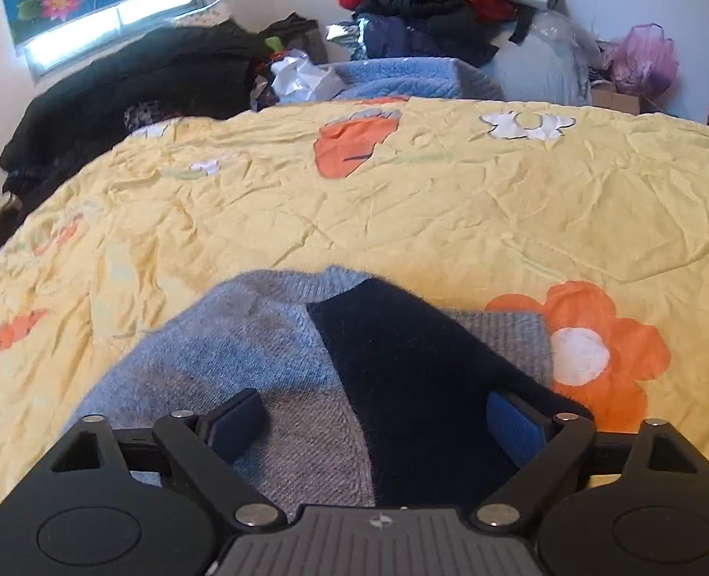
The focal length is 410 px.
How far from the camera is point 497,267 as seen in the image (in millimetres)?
225

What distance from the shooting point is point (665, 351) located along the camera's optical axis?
0.15 metres

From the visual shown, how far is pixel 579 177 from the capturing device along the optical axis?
279 mm

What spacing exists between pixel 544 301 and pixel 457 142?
220 millimetres

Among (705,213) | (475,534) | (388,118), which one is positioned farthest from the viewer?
(388,118)

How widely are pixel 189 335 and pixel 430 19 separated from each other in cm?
146.4

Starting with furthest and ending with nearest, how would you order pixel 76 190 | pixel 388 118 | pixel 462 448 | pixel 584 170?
pixel 76 190 → pixel 388 118 → pixel 584 170 → pixel 462 448

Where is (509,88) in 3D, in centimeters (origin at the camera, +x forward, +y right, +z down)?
(134.4, 57.3, -75.9)

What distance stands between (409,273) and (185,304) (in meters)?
0.15

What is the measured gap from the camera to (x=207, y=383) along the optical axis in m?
0.15

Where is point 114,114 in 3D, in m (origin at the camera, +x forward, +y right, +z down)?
(0.664, -0.481, -0.345)

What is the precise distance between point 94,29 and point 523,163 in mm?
2269

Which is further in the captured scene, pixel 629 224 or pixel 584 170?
pixel 584 170

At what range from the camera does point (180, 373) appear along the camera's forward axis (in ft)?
0.49

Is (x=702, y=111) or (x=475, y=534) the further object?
(x=702, y=111)

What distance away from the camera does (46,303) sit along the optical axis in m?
0.31

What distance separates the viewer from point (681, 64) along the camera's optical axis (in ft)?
4.11

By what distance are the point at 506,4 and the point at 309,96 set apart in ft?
3.82

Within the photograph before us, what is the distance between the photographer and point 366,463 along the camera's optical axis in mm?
121

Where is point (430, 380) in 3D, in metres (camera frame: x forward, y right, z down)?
(0.138, 0.026, 0.032)

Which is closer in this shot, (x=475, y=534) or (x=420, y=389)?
(x=475, y=534)

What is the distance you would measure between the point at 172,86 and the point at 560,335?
0.78 metres

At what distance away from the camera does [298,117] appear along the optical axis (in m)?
0.54
